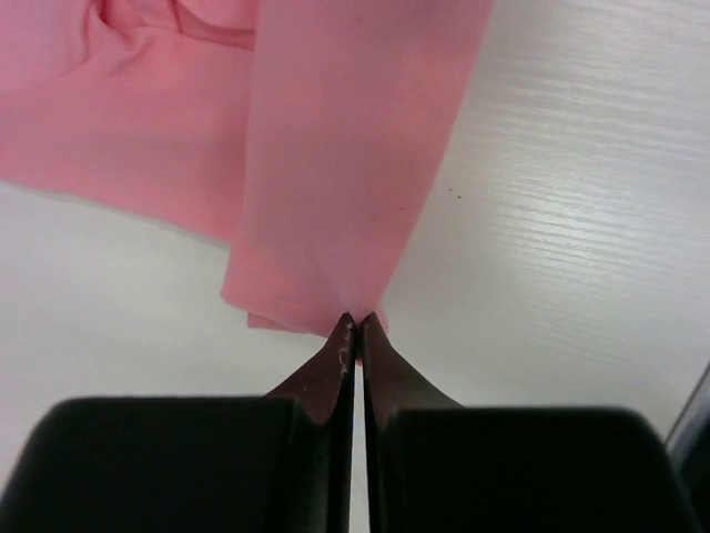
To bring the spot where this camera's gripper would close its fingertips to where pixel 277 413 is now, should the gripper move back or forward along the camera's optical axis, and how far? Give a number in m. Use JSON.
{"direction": "back", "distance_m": 0.115}

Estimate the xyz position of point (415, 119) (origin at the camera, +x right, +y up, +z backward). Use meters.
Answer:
(0.022, 0.060, -0.174)

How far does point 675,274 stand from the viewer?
0.591ft

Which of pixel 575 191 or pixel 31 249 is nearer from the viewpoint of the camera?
pixel 575 191

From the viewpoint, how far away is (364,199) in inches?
7.24

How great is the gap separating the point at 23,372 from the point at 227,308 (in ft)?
0.523

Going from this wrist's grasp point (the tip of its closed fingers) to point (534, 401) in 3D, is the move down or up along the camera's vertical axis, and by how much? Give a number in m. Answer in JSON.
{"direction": "down", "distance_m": 0.047}

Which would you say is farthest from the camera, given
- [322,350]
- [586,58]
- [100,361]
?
[100,361]

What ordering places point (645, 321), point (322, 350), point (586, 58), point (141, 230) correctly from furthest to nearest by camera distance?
point (141, 230) → point (645, 321) → point (586, 58) → point (322, 350)

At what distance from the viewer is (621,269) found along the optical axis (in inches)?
7.22

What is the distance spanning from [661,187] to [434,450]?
184 millimetres

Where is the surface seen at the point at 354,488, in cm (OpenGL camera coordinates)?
(-0.2, -5.2, -10.2)

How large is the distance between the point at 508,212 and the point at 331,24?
103 mm

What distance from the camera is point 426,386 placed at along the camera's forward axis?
0.289ft

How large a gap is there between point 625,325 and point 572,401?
1.78 inches

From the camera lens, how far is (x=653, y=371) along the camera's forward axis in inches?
7.73

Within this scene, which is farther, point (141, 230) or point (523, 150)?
point (141, 230)

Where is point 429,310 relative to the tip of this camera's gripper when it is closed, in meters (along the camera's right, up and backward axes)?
(0.034, -0.001, -0.058)

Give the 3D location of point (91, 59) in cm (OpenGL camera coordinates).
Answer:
(-11.5, 8.9, -18.3)

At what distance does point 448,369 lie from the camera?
21.6 cm

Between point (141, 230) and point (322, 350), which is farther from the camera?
point (141, 230)

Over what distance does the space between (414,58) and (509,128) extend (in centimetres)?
4.7

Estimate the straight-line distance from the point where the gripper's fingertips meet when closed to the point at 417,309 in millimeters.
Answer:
65

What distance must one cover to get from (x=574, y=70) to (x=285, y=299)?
0.150m

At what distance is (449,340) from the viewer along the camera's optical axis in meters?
0.211

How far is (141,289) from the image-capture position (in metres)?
0.235

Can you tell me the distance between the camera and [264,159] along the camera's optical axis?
183 millimetres
